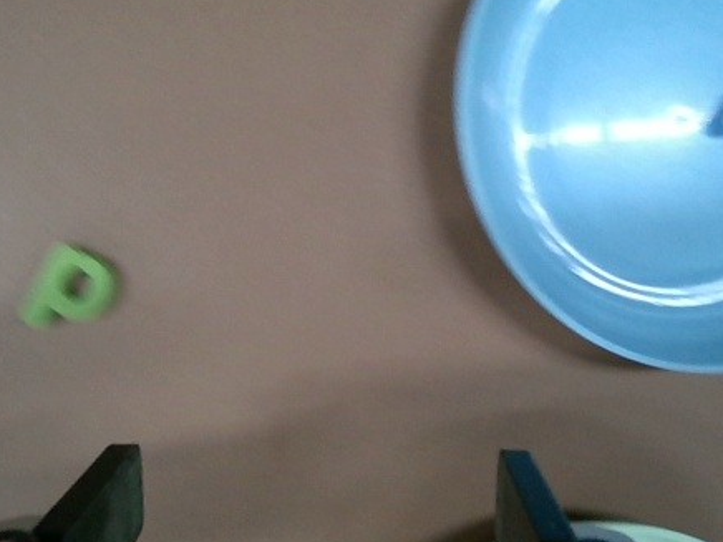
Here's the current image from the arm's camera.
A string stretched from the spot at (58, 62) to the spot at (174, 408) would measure 137 millimeters.
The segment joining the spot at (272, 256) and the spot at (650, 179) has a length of 155 millimeters.
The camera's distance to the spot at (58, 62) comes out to 233 millimeters.
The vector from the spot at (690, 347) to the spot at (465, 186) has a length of 106 millimeters.
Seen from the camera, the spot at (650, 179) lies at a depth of 259 millimeters.
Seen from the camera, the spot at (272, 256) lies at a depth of 247 millimeters.
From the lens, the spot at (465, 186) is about 253 millimeters away.
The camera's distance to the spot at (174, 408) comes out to 247 millimeters.
